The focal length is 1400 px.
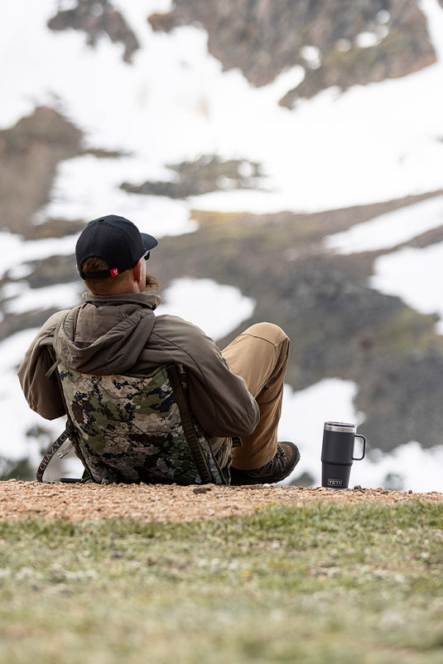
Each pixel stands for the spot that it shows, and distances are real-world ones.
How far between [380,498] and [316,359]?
65.2 metres

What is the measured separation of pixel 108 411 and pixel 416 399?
57482 mm

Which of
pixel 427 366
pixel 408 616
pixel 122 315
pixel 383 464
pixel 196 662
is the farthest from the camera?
pixel 427 366

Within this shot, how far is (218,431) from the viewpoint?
9961 mm

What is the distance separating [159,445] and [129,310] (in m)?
1.09

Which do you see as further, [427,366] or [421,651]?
[427,366]

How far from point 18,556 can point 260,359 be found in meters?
4.67

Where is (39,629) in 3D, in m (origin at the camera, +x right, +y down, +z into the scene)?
(-0.60, 0.99, 4.64)

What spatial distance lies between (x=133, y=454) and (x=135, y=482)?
721 millimetres

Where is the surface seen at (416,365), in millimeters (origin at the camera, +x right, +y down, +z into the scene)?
(9957, 1709, 71375)

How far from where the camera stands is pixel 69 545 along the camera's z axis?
7.55 meters

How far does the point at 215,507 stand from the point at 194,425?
2.86 ft

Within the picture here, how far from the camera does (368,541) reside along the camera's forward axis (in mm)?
7934

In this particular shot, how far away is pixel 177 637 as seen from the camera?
175 inches

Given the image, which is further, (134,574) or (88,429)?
(88,429)

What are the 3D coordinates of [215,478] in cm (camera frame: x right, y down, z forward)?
(-4, 112, 1069)

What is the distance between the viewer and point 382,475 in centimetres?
5394

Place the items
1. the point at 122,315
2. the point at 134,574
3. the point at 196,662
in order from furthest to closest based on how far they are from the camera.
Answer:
the point at 122,315
the point at 134,574
the point at 196,662

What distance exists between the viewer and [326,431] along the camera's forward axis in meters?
12.5

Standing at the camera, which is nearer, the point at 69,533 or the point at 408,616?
the point at 408,616

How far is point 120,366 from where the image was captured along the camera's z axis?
364 inches

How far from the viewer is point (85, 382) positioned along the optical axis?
379 inches

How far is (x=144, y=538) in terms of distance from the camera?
786 centimetres
